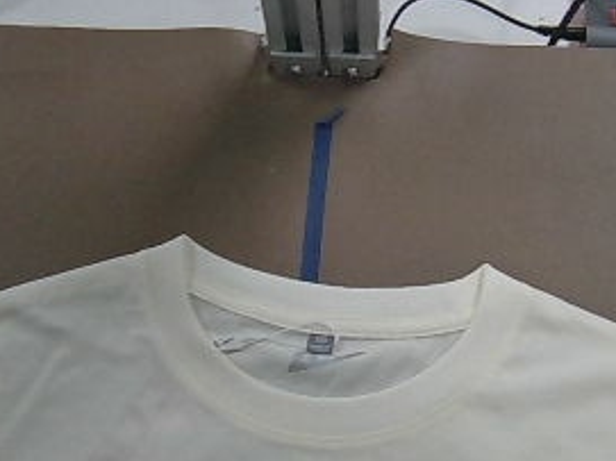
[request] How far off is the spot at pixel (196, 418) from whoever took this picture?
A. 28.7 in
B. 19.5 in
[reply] B
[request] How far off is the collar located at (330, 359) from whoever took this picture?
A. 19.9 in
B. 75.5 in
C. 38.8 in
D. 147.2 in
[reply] A
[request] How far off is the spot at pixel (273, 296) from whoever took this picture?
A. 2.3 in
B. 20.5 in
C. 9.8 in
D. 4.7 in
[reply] B
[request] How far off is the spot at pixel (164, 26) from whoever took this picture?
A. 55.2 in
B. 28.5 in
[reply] B
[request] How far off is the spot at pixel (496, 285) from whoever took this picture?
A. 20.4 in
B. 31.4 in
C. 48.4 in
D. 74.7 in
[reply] A
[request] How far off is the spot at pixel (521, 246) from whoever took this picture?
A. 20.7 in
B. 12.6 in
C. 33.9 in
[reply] A
